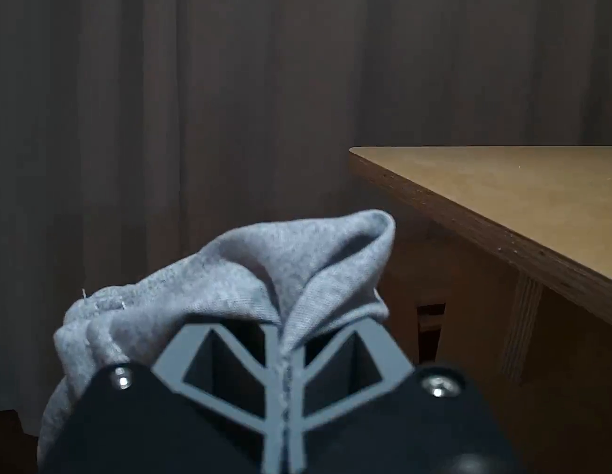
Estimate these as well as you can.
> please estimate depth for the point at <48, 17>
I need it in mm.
Maybe 714 mm.
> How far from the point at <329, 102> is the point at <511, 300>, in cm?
approx 71.9 cm
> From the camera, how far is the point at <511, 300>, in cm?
Roughly 29.3 cm.
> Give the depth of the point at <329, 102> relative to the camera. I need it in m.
Approximately 0.932 m.
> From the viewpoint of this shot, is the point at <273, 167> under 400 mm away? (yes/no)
no
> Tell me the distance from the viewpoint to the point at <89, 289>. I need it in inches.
Depth: 35.8 in.
